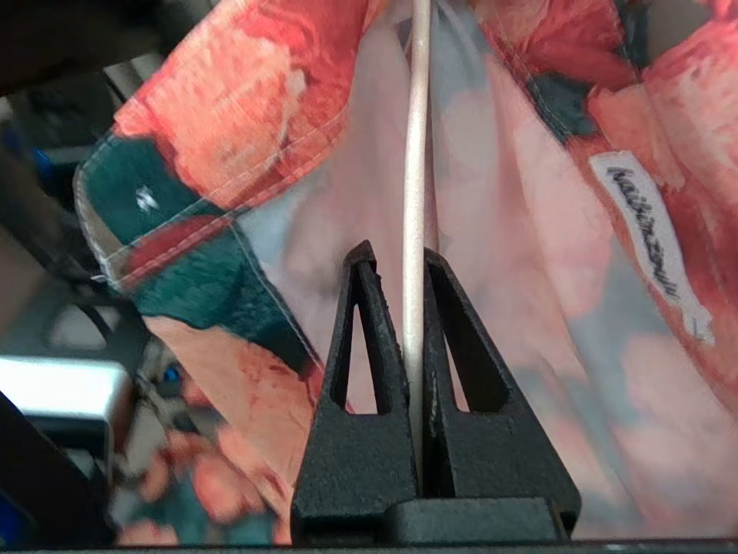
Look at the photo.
Q: how much behind point [209, 505] is point [100, 294]
(Unit: cm)
A: 18.3 cm
Q: What is the distance between the camera and point [154, 492]? (Unit: cm)
A: 41.0 cm
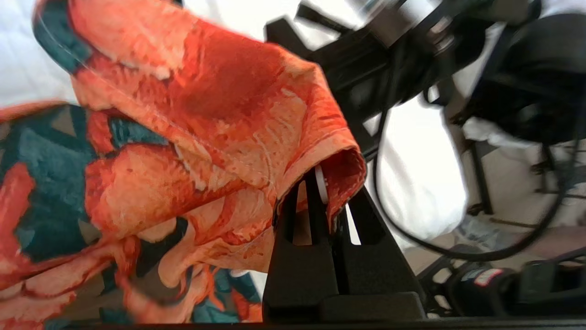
Q: how much behind point [482, 305] is point [418, 171]
(Unit: cm)
A: 12.1 cm
Q: What is the distance between the camera and point [501, 284]? (Unit: cm)
A: 38.7 cm
